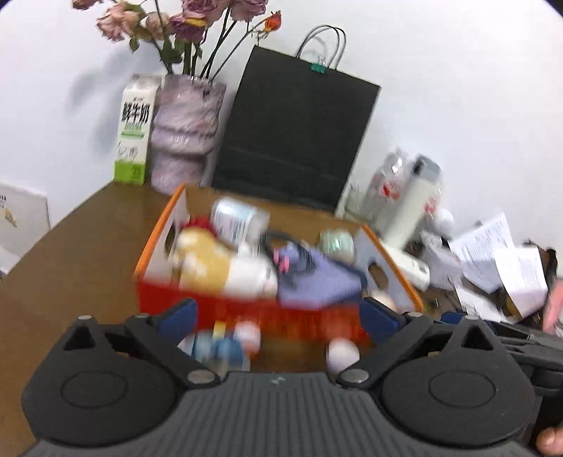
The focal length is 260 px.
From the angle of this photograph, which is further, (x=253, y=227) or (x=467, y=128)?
(x=467, y=128)

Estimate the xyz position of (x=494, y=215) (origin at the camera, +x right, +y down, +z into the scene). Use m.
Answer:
(0.711, -0.062, 0.647)

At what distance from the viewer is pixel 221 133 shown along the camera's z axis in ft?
1.622

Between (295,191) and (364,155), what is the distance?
212 mm

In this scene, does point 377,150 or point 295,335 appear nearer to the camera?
point 295,335

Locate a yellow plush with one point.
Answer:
(204, 260)

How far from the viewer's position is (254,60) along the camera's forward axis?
0.389 meters

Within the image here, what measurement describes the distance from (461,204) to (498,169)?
0.597ft

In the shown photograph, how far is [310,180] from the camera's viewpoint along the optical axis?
1.614ft

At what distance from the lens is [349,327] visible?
0.874 ft

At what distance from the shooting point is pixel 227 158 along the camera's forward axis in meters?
0.468

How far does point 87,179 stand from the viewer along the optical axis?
1.863ft

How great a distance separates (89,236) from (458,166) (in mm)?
839

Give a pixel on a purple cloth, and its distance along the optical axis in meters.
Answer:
[316,285], 0.332 meters

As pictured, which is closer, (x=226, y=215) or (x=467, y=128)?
(x=226, y=215)

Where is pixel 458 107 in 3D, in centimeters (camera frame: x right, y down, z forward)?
(46.4, -32.9, 50.1)

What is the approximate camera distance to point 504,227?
0.633 metres

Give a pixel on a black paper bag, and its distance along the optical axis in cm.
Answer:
(292, 134), 45.3 cm

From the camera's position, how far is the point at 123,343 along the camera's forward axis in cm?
7.9

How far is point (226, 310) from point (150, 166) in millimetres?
412

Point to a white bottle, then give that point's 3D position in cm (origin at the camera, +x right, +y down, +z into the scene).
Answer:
[239,220], at (-5.6, -2.0, 36.8)

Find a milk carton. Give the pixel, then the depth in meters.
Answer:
[135,130], 0.434 meters

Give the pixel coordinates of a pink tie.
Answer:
(284,266)
